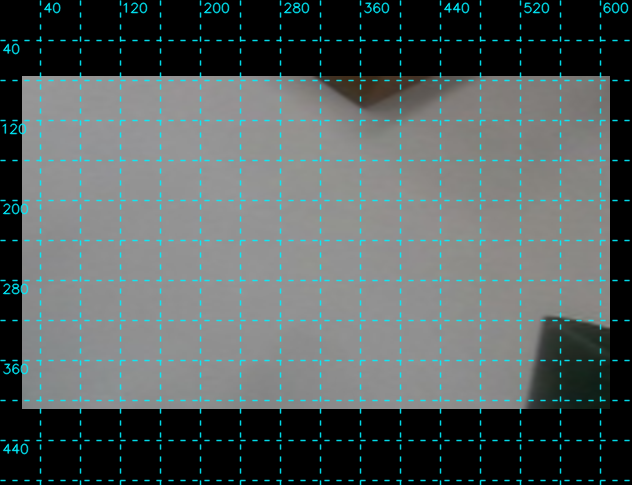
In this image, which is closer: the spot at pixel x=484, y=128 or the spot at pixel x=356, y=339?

The spot at pixel x=356, y=339.

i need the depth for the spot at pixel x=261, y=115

Approx. 236 mm.

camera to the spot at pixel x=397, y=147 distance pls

Approx. 248 mm.

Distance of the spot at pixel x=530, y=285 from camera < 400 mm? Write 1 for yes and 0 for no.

1

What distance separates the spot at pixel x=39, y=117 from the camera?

Approx. 197 mm.

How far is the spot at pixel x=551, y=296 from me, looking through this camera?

Approx. 212 mm.

